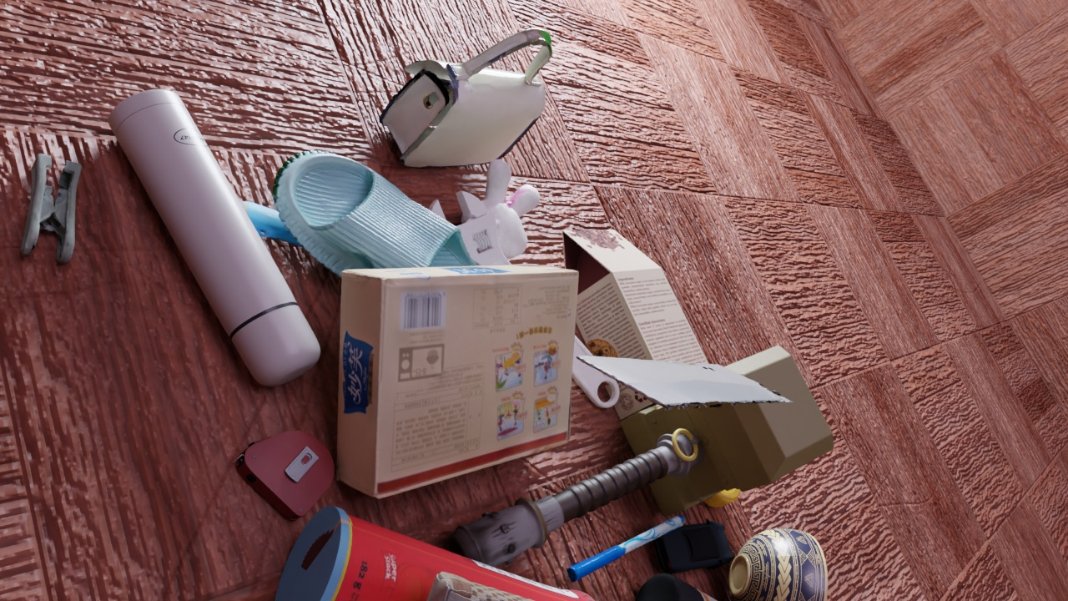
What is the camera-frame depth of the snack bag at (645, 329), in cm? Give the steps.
Edges: (565, 229), (649, 405)
Actual size across the view ≈ 21.2 cm
Size in the image = √((649 - 565)² + (405 - 229)²) = 195 px
Focal length ≈ 770 px
Distance from the camera = focal length × actual size / size in the image = 770 × 21.2 / 195 = 83.7 cm
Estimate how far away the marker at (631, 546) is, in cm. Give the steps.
Edges: (568, 576), (683, 516)
Actual size across the view ≈ 11.6 cm
Size in the image = √((683 - 568)² + (576 - 516)²) = 130 px
Distance from the camera = focal length × actual size / size in the image = 770 × 11.6 / 130 = 68.7 cm
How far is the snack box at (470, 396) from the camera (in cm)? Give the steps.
Edges: (339, 381), (571, 381)
Actual size across the view ≈ 18.1 cm
Size in the image = 571 - 339 = 232 px
Distance from the camera = focal length × actual size / size in the image = 770 × 18.1 / 232 = 60.1 cm
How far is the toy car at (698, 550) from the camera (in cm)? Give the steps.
Edges: (656, 553), (728, 541)
Actual size across the view ≈ 7.1 cm
Size in the image = √((728 - 656)² + (553 - 541)²) = 73 px
Distance from the camera = focal length × actual size / size in the image = 770 × 7.1 / 73 = 74.9 cm
